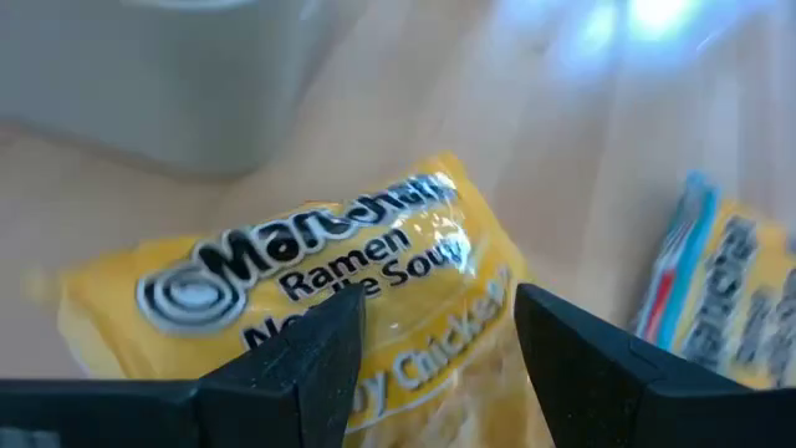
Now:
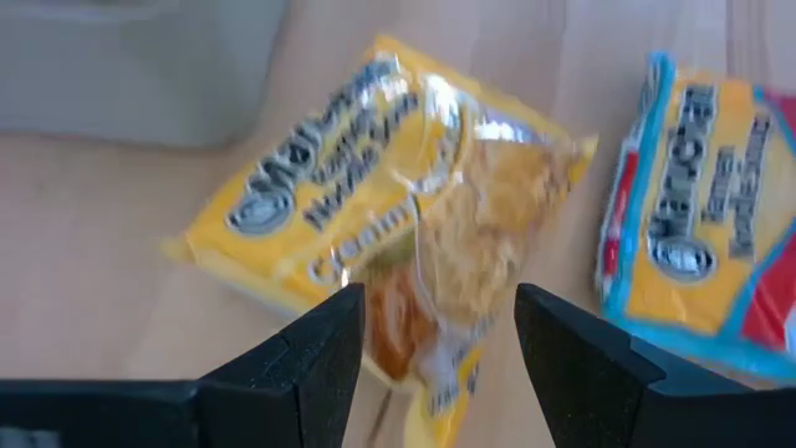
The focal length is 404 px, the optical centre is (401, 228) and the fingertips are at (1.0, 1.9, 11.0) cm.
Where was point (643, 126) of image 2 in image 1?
[681, 245]
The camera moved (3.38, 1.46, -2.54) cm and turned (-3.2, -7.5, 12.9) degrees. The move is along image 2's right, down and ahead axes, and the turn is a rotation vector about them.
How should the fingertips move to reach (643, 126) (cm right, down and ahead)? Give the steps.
Same point in image 1: (681, 245)
Lens distortion: small
With the camera's turn undone = (681, 245) rotated by (3.2, 7.5, -12.9) degrees = (762, 147)
Shift in x = 762 - 643 = 119 px
Pixels from centre = 762 - 401 = 361 px
Depth = (focal length * move right - pixels from centre * move ahead) / shift = (404 * 3.38 - 361 * (-2.54)) / 119 = (1365.52 - (-916.94)) / 119 = 2282.46 / 119 = 19.2 cm
Right of the camera = (x - centre x) * depth / focal length = (643 - 401) * 19.2 / 404 = 11.5 cm
Down from the camera = (y - centre y) * depth / focal length = (126 - 228) * 19.2 / 404 = -4.8 cm
From the fingertips = (right, down, depth) - fingertips = (11.5, -4.8, 19.2) - (1.0, 1.9, 11.0) = (10.5, -6.7, 8.2) cm
If I closed now, would that point be between the fingertips? no
